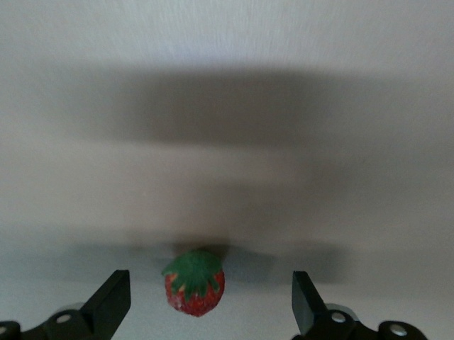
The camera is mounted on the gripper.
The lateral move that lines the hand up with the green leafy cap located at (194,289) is 7 mm left.
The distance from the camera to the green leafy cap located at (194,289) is 136 mm.
